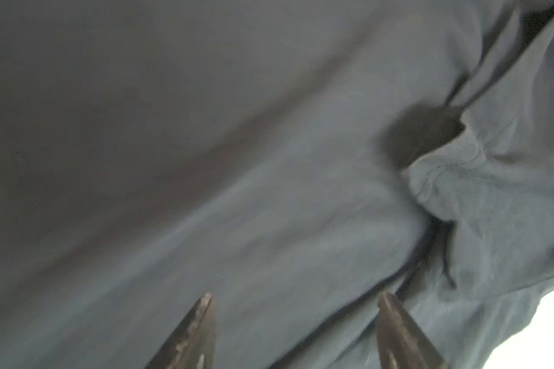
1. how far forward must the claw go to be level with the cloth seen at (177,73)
9 cm
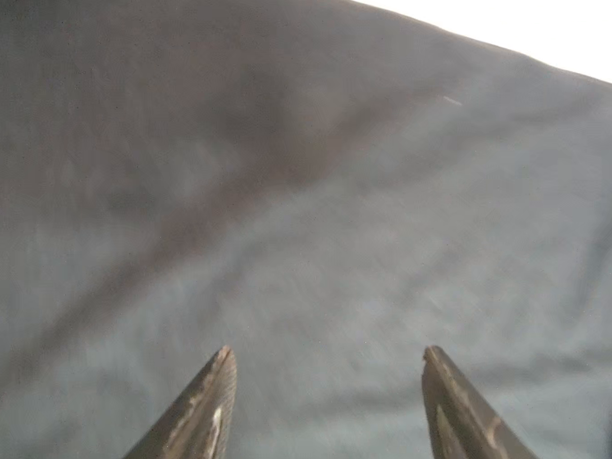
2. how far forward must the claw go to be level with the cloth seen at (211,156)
6 cm
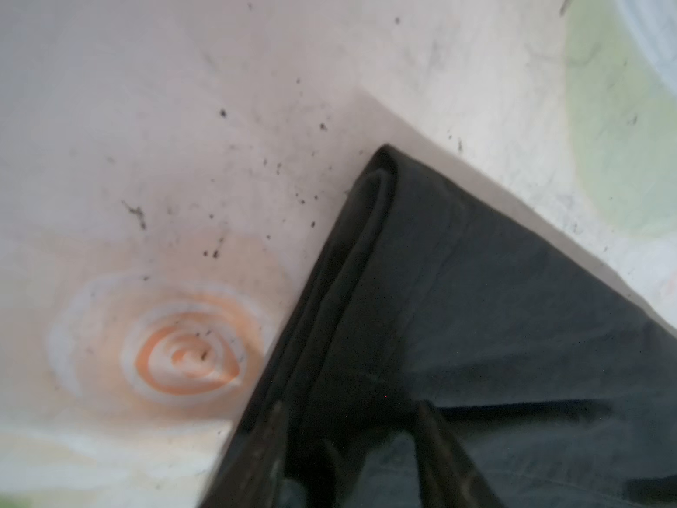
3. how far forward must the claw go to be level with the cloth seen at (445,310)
2 cm
